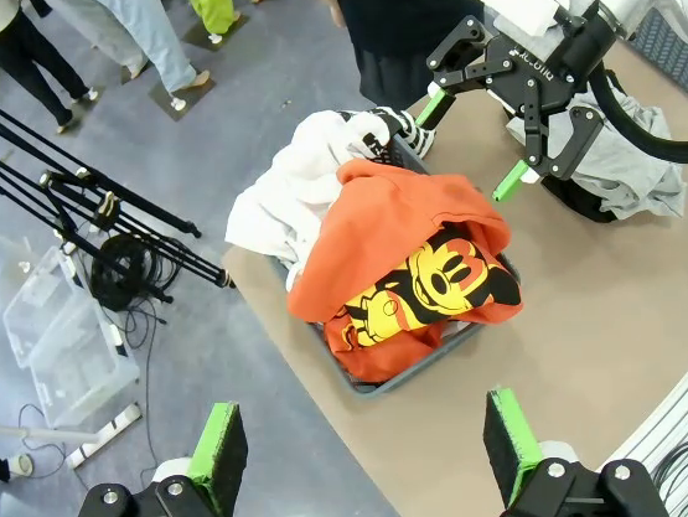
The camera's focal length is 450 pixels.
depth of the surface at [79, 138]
90.2 inches
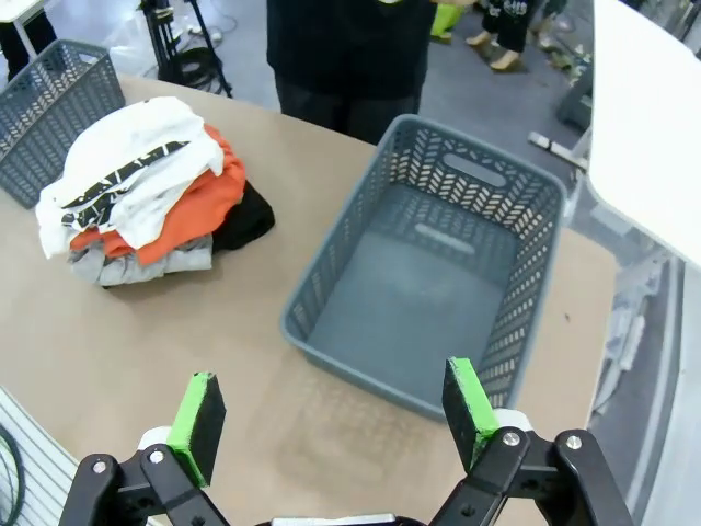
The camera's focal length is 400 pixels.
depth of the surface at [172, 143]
14.5 inches
